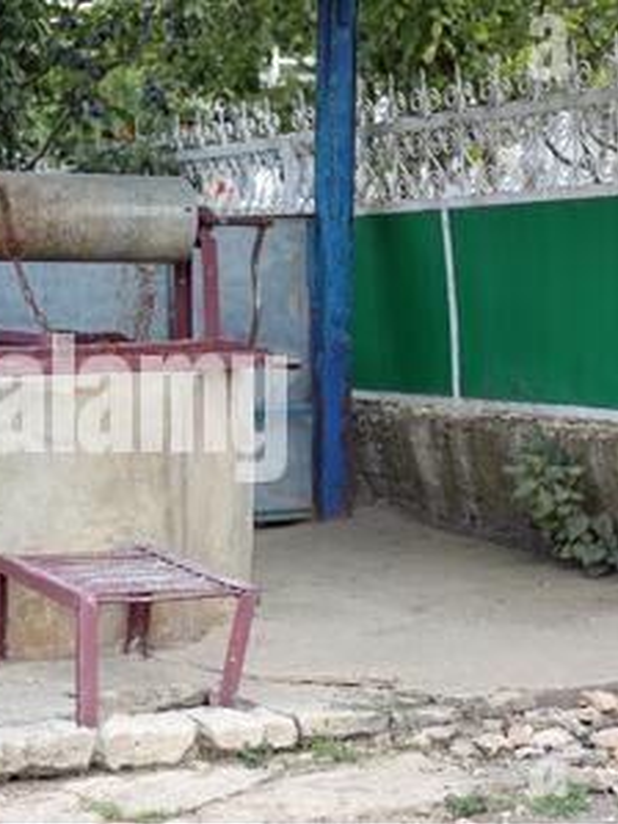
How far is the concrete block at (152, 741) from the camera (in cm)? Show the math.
Opposite edges: (96, 744), (197, 737)
True size ~ 29.6 cm
Size in pixels = sqrt((197 - 96)**2 + (744 - 737)**2) = 101 px
Focal length ~ 1680 px
Distance = focal length * true size / size in pixels = 1680 * 29.6 / 101 = 492.4 cm
